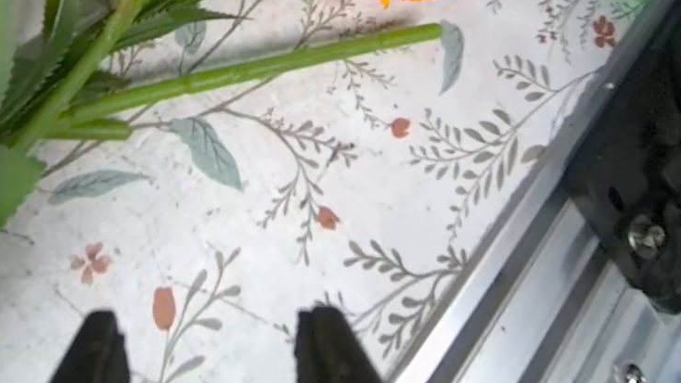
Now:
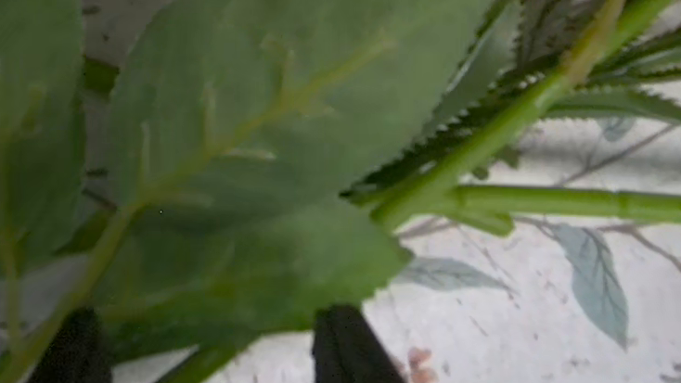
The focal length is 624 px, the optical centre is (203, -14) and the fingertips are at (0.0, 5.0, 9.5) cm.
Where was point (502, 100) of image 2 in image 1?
[89, 43]
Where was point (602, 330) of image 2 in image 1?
[222, 183]
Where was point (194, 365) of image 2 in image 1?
out of view
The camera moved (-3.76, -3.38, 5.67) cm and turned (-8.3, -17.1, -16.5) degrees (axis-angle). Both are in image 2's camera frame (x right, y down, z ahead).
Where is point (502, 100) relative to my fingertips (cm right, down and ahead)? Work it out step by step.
In image 1: (89, 43)
Lens distortion: small
Without the rotation = (89, 43) rotated by (8.3, 17.1, 16.5) degrees = (276, -55)
Shift in x = 276 - 502 = -226 px
Pixels from centre = 276 - 203 = 73 px
Depth = (focal length · move right - pixels from centre · move ahead) / shift = (624 · (-3.76) - 73 · 5.67) / (-226) = (-2346.24 - 413.91) / (-226) = -2760.15 / (-226) = 12.2 cm
Right of the camera = (x - centre x) · depth / focal length = (502 - 203) · 12.2 / 624 = 5.8 cm
Down from the camera = (y - centre y) · depth / focal length = (100 - (-14)) · 12.2 / 624 = 2.2 cm
Offset = (right, down, depth) - fingertips = (5.8, 2.2, 12.2) - (0.0, 5.0, 9.5) = (5.8, -2.8, 2.7) cm
Between the fingers? no
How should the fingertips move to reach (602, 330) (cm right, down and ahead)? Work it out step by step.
In image 1: (222, 183)
Lens distortion: small
Without the rotation = (222, 183) rotated by (8.3, 17.1, 16.5) degrees = (364, 118)
Shift in x = 364 - 602 = -238 px
Pixels from centre = 364 - 203 = 161 px
Depth = (focal length · move right - pixels from centre · move ahead) / shift = (624 · (-3.76) - 161 · 5.67) / (-238) = (-2346.24 - 912.87) / (-238) = -3259.11 / (-238) = 13.7 cm
Right of the camera ≈ 8.8 cm
Down from the camera ≈ 7.1 cm
Offset = (right, down, depth) - fingertips = (8.8, 7.1, 13.7) - (0.0, 5.0, 9.5) = (8.8, 2.1, 4.2) cm
Between the fingers? no
